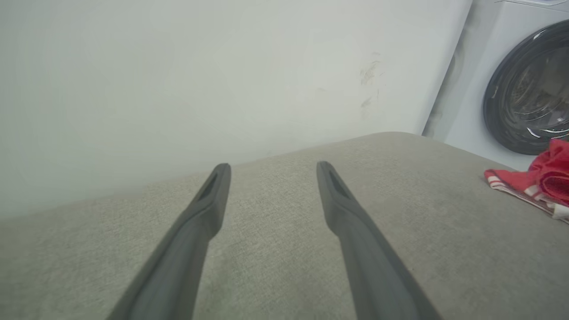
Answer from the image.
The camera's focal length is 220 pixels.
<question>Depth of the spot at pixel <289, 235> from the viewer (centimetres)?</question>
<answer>18.8</answer>
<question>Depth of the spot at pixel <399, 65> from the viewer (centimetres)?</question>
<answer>72.3</answer>
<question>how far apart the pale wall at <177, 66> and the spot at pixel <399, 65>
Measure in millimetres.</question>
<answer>687</answer>
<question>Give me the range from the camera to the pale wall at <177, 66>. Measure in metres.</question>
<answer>0.367</answer>
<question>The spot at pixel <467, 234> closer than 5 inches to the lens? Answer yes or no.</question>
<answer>No.</answer>
